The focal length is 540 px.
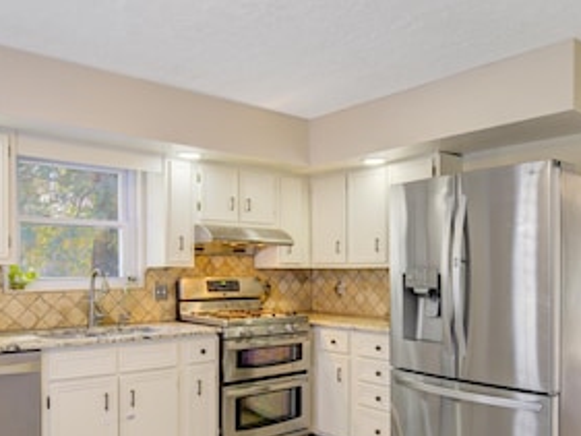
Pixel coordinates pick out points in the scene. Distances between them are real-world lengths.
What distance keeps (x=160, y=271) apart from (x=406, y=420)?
2107mm

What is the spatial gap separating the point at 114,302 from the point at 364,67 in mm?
2342

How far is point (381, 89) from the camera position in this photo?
381 centimetres

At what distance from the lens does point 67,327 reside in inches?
140

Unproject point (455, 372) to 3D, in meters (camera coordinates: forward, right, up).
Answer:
(3.04, 0.92, -0.88)

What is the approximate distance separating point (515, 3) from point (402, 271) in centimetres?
153

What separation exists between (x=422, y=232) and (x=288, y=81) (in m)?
1.29

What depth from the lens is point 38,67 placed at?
120 inches

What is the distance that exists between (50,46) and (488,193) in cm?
248

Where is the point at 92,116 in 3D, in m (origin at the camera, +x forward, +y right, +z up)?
(3.25, -1.19, 0.59)

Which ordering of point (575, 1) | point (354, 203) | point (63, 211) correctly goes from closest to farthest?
point (575, 1) < point (63, 211) < point (354, 203)

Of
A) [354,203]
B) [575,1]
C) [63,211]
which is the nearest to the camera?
[575,1]

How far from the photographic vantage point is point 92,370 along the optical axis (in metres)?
3.11

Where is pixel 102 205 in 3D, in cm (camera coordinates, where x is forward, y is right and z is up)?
(390, -138, 8)

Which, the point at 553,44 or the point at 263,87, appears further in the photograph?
the point at 263,87

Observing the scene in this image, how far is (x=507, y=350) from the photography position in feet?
9.38

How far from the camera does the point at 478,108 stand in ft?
11.1

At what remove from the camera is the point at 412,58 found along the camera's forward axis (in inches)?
129

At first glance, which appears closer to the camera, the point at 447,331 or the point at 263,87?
the point at 447,331

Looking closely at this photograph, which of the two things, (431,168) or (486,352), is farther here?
(431,168)

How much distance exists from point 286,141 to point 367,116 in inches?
25.9

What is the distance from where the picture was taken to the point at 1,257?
3.10 metres

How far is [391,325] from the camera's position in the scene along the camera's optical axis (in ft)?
11.2
